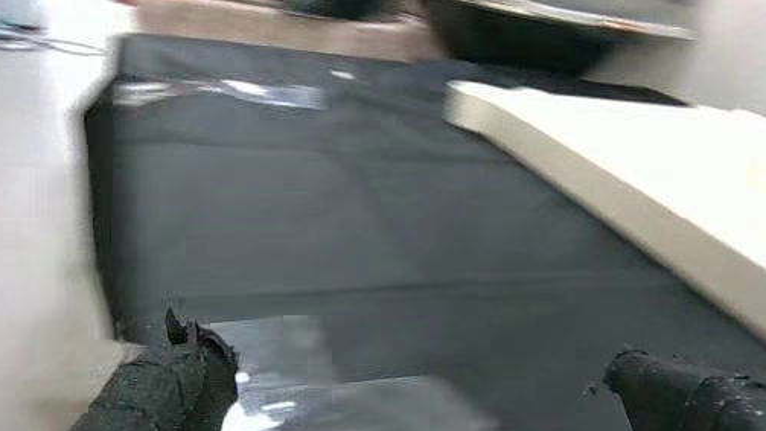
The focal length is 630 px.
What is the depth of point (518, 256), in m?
0.38
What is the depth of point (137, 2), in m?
0.95
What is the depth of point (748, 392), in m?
0.08
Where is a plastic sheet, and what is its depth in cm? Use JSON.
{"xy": [131, 93], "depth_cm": 51.3}
